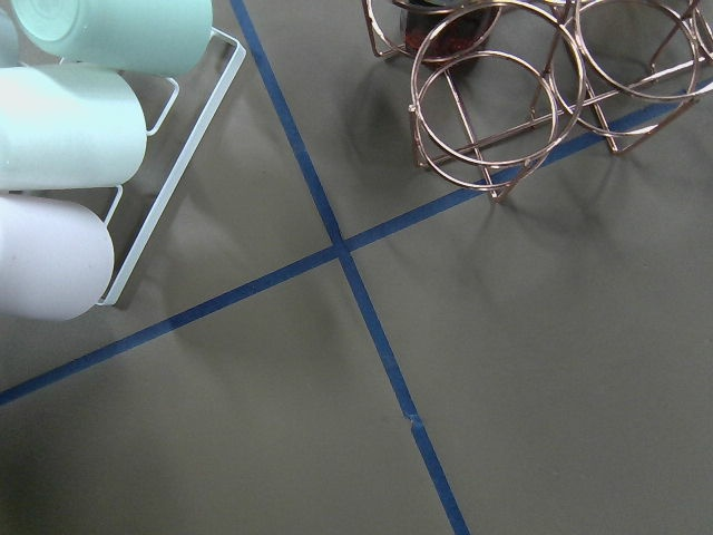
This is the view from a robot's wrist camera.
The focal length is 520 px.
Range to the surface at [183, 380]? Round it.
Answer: Roughly 40 centimeters
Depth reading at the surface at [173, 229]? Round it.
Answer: Roughly 40 centimeters
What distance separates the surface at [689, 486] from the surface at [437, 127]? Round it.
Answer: Roughly 30 centimeters
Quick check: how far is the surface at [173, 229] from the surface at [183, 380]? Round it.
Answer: Roughly 12 centimeters
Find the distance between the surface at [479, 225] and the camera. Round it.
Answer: Roughly 37 centimeters
